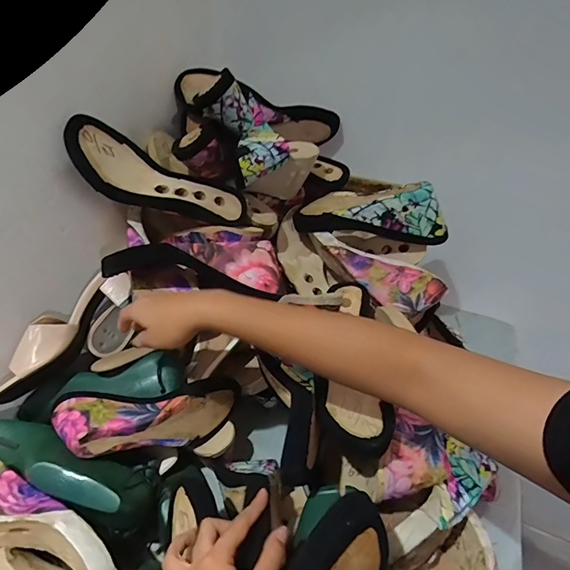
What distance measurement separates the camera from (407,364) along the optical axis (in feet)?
1.084

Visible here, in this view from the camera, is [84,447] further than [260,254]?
No

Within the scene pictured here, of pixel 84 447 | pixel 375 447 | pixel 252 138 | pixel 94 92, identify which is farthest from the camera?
pixel 94 92

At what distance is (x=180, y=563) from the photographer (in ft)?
1.110

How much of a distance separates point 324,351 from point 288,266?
1.088 ft

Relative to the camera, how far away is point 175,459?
53.5 centimetres

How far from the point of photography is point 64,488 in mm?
410

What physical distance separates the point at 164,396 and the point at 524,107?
19.19 inches

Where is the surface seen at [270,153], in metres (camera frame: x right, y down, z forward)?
(-0.021, -0.186, 0.556)

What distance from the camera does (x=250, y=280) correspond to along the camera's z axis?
0.518m

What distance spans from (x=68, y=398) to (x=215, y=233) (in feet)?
0.931

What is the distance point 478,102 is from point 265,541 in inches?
16.82

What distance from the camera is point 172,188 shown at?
1.821 ft

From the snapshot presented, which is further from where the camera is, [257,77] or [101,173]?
[257,77]

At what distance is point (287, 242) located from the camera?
2.253 feet

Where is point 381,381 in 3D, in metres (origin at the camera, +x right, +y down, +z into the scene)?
(0.084, 0.085, 0.343)

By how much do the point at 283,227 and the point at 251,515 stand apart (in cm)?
45.0

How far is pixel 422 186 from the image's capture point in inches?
22.37

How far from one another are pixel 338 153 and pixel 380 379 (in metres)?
0.579

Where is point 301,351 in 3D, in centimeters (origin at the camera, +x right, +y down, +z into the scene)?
(1.5, 6.3, 36.6)

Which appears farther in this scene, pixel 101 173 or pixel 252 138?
pixel 252 138

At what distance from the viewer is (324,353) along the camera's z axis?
0.360 m

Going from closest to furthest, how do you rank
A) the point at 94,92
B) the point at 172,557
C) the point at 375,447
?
the point at 172,557 < the point at 375,447 < the point at 94,92
